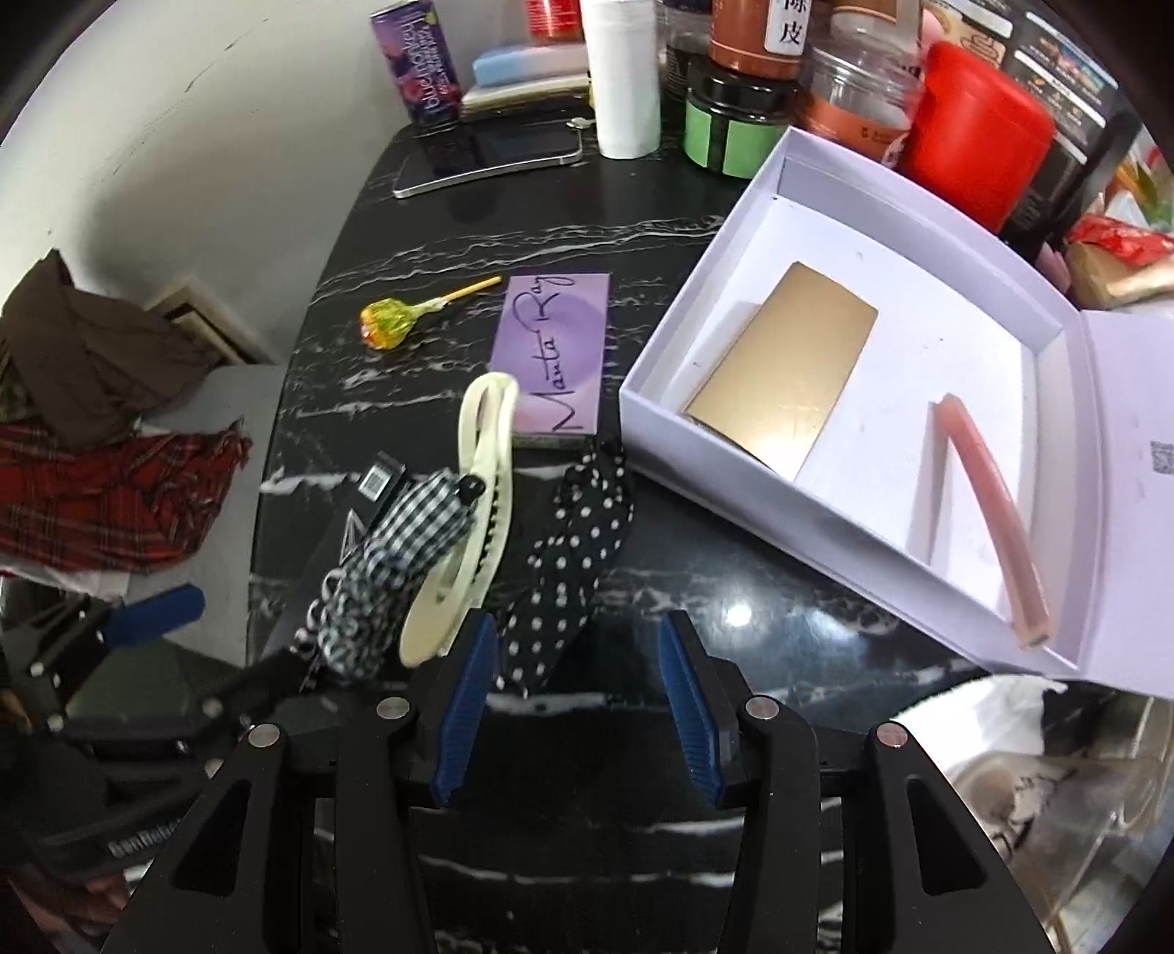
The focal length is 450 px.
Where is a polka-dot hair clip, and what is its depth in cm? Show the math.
Pixel: (566, 558)
Edge pixels: (531, 548), (599, 582)
Size in pixels = √((599 − 531)² + (582 − 548)²) = 76 px
Physical size ≈ 2.7 cm
Distance from the camera = focal length × physical size ÷ size in pixels = 450 × 2.7 ÷ 76 = 16.0 cm
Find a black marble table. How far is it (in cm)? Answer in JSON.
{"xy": [734, 588], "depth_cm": 16.8}
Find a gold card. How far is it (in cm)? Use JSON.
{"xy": [786, 375], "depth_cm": 14.6}
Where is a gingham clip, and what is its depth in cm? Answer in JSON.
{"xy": [397, 558], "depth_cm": 14.7}
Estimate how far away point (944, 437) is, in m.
0.168
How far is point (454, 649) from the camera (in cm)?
9.5
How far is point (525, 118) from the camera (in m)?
0.276
